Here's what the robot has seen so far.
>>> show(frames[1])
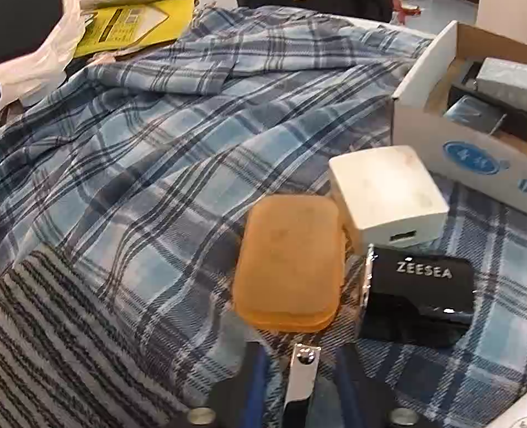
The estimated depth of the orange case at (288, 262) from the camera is 135 millimeters.
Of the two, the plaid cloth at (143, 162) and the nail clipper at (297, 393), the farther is the plaid cloth.
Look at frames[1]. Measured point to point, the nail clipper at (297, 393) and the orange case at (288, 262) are 52 millimeters apart.
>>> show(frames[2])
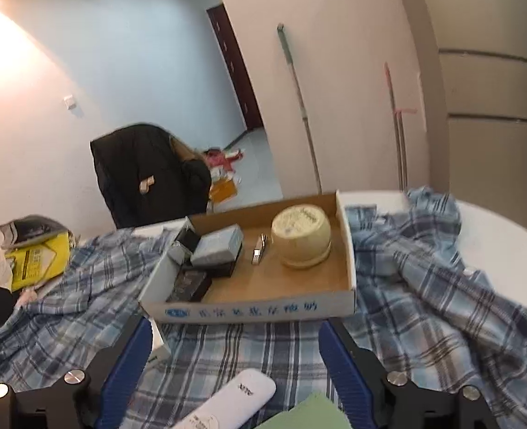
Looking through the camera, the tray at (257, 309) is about 269 millimeters away.
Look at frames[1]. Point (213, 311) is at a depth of 140 millimeters.
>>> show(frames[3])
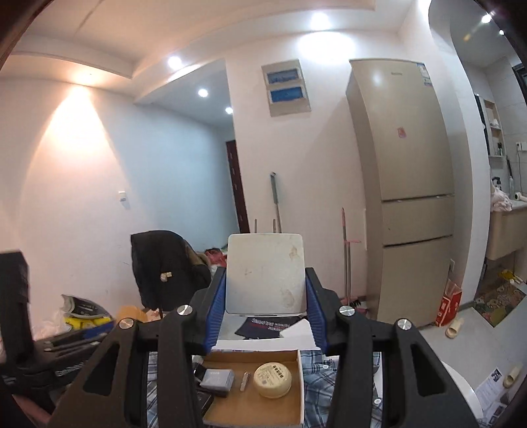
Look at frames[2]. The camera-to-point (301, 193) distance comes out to 1803 millimeters.
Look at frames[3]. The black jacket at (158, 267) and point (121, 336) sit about 1568 millimeters from each other.
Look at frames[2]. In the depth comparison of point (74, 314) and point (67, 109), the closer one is point (74, 314).
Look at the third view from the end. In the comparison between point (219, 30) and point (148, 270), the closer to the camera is point (148, 270).
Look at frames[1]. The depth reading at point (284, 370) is 120 millimeters.
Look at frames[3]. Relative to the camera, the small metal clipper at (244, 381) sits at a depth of 327 millimeters.
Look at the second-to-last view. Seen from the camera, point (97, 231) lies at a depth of 1881 millimeters.
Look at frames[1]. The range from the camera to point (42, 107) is 265 millimeters.
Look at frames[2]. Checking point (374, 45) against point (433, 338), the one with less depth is point (433, 338).
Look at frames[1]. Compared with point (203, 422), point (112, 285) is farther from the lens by 89 millimeters.
